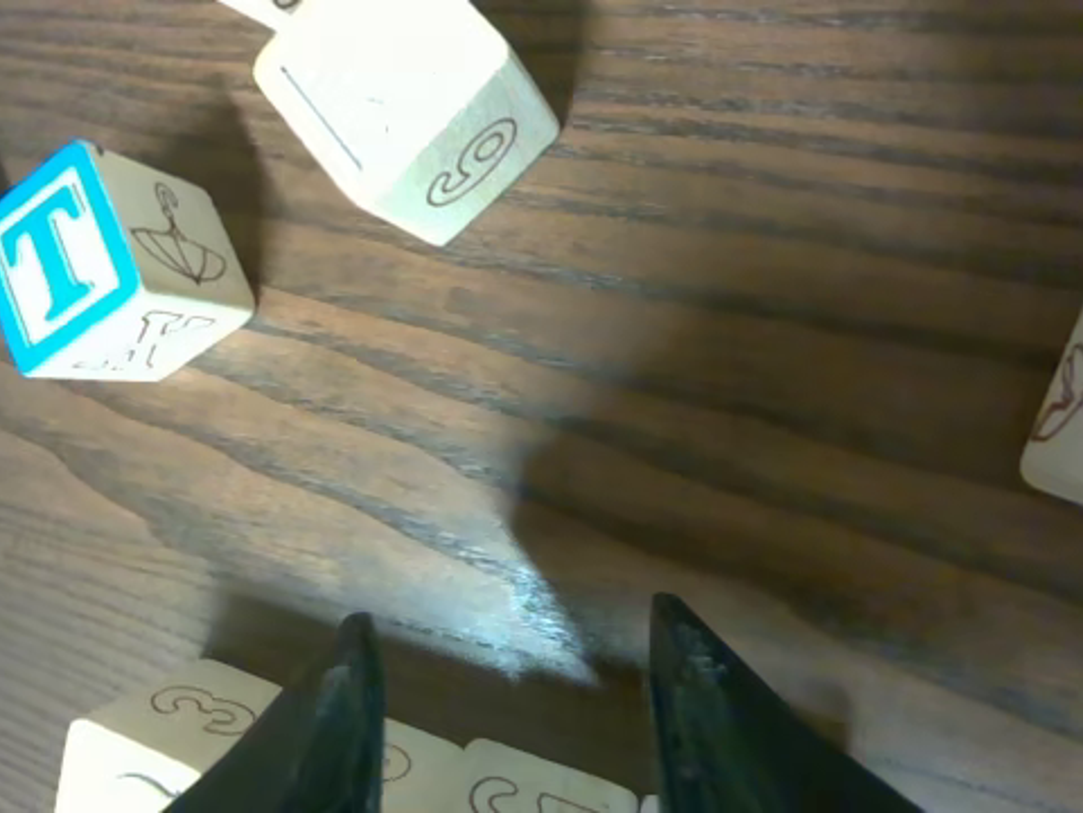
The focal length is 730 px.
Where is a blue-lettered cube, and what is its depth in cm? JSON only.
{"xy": [118, 285], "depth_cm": 11.6}
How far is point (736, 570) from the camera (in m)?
0.114
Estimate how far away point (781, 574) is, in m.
0.112
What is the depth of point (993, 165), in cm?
10.3
